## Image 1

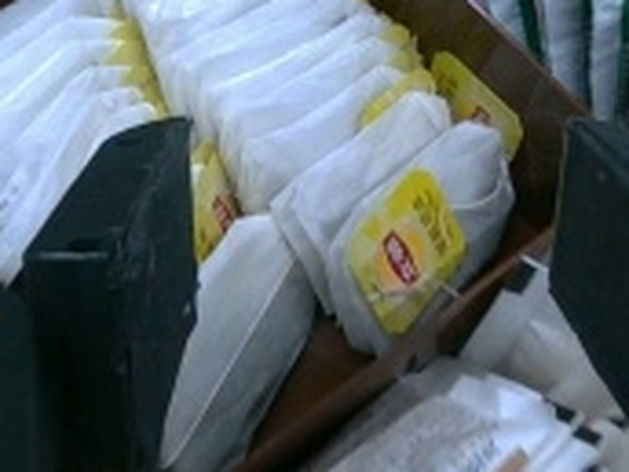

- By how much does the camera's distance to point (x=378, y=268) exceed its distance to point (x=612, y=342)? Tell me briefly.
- In this image, point (x=378, y=268) is behind point (x=612, y=342) by roughly 7.8cm.
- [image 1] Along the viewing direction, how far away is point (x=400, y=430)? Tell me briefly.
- The depth of point (x=400, y=430) is 15.7cm.
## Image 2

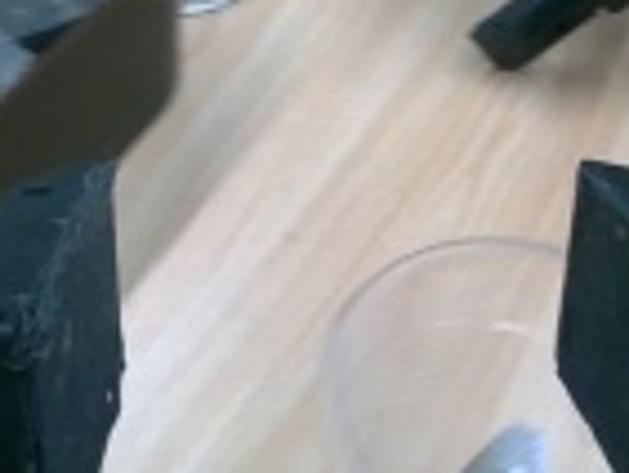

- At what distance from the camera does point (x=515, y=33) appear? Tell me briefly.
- Measured from the camera, point (x=515, y=33) is 34.2cm away.
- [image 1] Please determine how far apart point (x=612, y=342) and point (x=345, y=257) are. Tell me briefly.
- The estimated distance from point (x=345, y=257) to point (x=612, y=342) is 8.0cm.
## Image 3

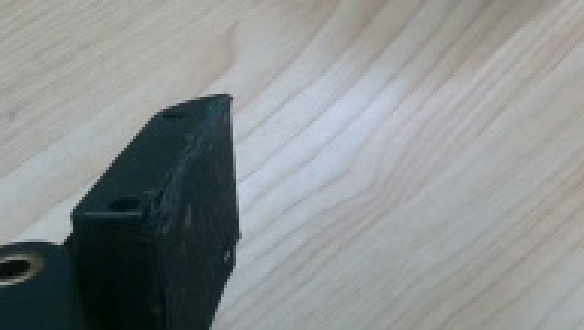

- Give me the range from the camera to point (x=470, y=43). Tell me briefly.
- From the viewpoint of this photo, point (x=470, y=43) is 21.1cm away.
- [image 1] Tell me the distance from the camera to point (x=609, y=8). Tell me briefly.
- Measured from the camera, point (x=609, y=8) is 17.9cm away.
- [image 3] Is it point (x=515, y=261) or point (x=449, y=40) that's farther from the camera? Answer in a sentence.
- Seen from the camera, of point (x=515, y=261) and point (x=449, y=40) the further one is point (x=449, y=40).
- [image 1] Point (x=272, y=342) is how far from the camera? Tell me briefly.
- The depth at point (x=272, y=342) is 17.7cm.
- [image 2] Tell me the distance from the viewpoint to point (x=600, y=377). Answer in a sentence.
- Seen from the camera, point (x=600, y=377) lies at a depth of 11.0cm.
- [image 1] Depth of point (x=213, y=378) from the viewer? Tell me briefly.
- The camera is separated from point (x=213, y=378) by 16.6cm.
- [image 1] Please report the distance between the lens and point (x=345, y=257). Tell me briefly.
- The camera is separated from point (x=345, y=257) by 17.0cm.
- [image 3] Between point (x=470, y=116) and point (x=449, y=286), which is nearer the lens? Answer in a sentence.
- Comparing point (x=449, y=286) with point (x=470, y=116), the nearer to the camera is point (x=449, y=286).
